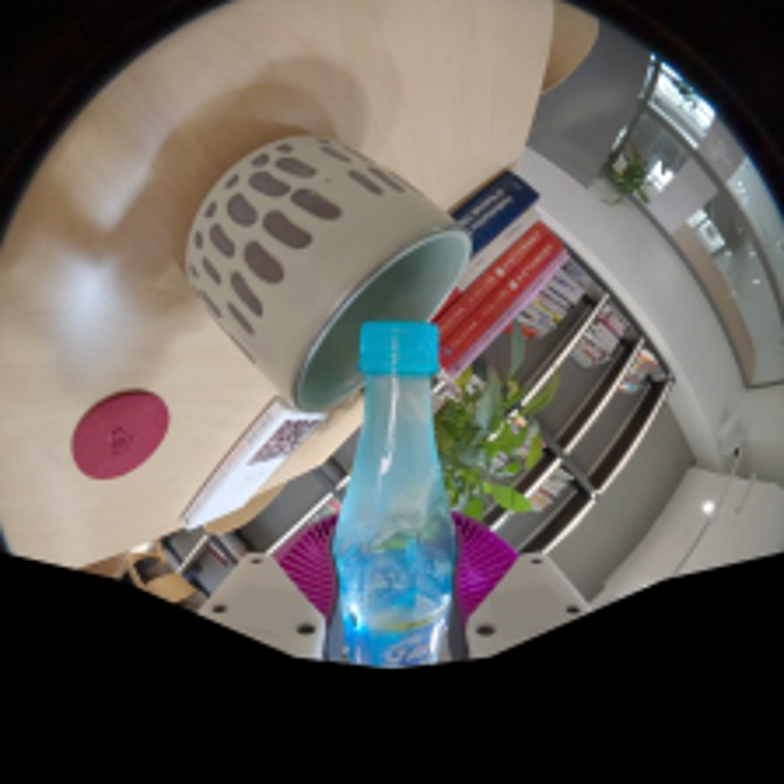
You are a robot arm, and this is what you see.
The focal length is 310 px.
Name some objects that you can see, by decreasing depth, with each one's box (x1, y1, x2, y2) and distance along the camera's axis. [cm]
- bookshelf: [476, 248, 676, 553]; 184.9 cm
- red book: [441, 231, 564, 371]; 29.2 cm
- red book: [438, 220, 553, 343]; 28.7 cm
- dark blue book: [452, 172, 539, 256]; 27.0 cm
- beige ceramic pot: [186, 136, 469, 410]; 7.1 cm

